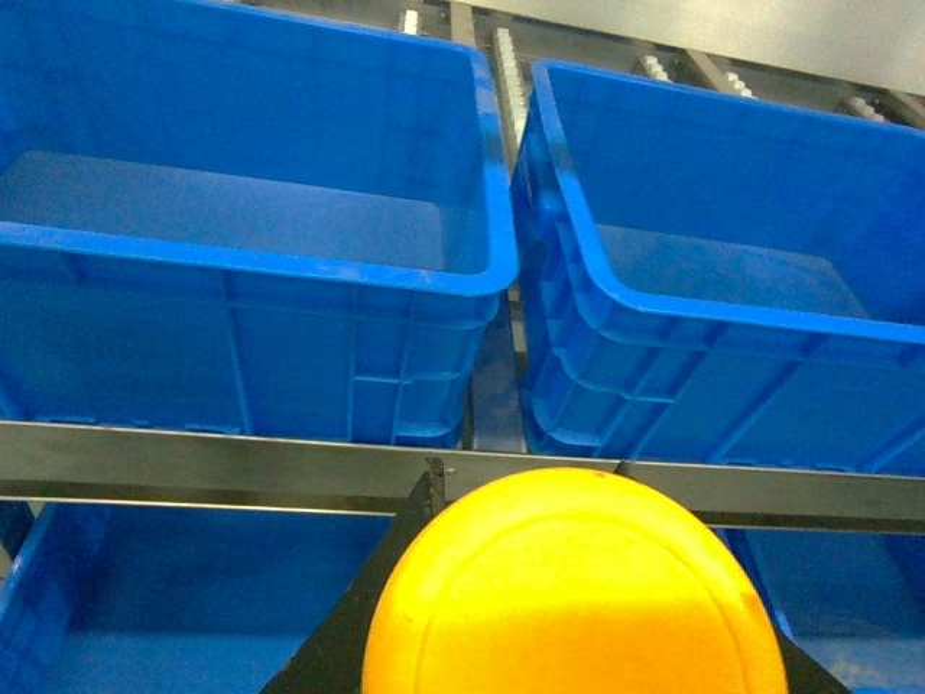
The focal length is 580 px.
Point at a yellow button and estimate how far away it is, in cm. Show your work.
Position in the image: (574, 586)
Endpoints: (388, 580), (749, 580)
Span in the image = 749 - 388 = 361 px
True span ≈ 4.3 cm
Depth = focal length * true span / span in the image = 580 * 4.3 / 361 = 6.9 cm
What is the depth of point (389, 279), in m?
0.27
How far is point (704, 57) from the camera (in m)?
1.05
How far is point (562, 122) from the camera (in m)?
0.53
